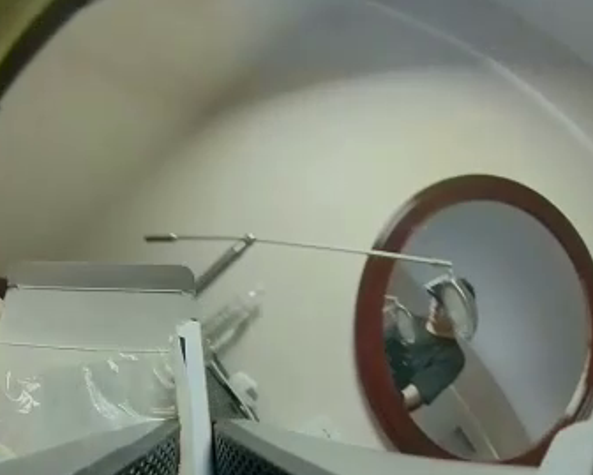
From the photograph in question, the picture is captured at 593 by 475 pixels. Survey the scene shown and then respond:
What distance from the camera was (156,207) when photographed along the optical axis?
85.4cm

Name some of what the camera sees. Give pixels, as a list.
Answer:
- held box (80, 366)

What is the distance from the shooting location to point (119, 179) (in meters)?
0.844

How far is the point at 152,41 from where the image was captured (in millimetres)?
651

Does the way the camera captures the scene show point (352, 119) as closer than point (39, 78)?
No

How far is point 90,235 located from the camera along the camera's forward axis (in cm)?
85.2

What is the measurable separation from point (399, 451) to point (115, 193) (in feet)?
3.978

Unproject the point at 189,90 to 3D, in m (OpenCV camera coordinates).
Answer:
(-0.340, -0.539, 0.861)

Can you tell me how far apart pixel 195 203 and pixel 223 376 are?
21.91 inches

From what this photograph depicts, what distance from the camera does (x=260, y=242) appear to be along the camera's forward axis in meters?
0.768

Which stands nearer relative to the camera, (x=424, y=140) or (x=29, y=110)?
(x=29, y=110)

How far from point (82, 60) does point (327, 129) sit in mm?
754

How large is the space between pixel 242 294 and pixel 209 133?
0.632m

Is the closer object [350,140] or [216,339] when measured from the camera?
[216,339]

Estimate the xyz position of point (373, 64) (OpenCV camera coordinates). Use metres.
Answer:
(0.317, -0.638, 0.980)

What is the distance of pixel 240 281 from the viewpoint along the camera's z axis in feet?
2.404

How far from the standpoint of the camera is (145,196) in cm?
87.7

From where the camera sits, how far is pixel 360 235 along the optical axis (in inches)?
29.49
